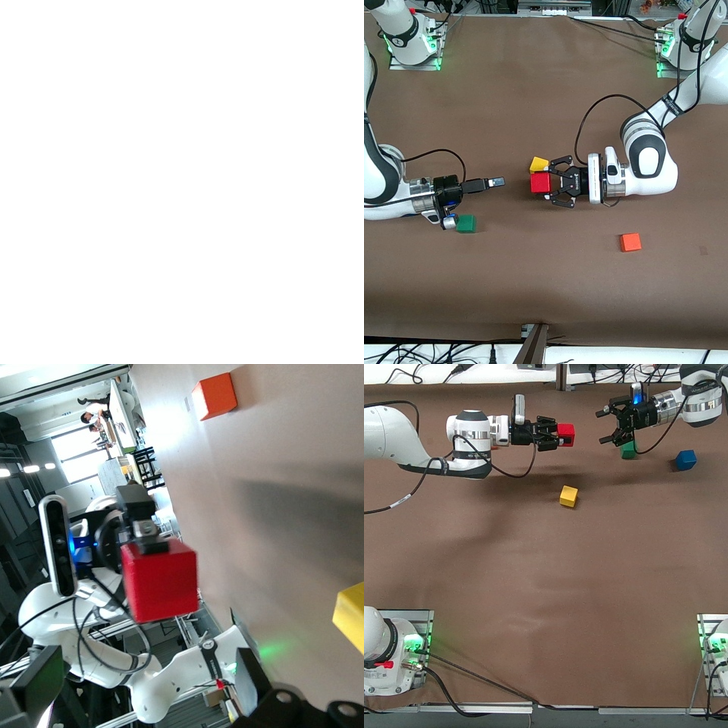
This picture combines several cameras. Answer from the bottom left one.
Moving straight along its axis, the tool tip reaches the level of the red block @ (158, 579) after 10 centimeters.
